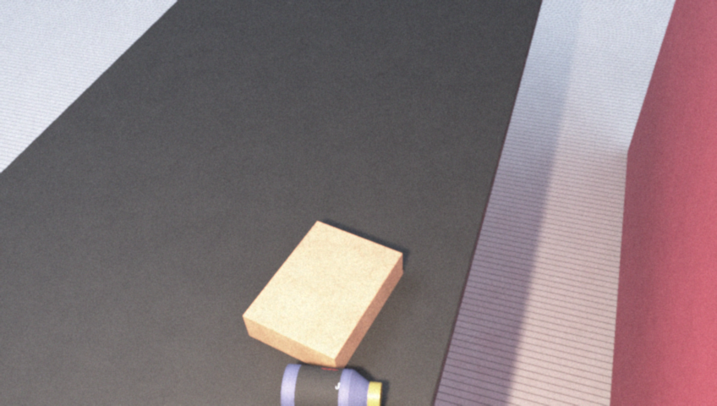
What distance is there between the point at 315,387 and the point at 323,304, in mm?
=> Roughly 116 mm
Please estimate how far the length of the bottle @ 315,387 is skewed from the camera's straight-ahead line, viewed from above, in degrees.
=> Roughly 78°
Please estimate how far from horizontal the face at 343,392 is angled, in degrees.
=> Roughly 25°
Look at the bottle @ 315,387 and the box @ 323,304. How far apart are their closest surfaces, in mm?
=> Roughly 5 mm
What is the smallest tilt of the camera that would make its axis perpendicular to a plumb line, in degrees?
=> Roughly 46°
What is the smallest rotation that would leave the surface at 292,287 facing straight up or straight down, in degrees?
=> Roughly 0°
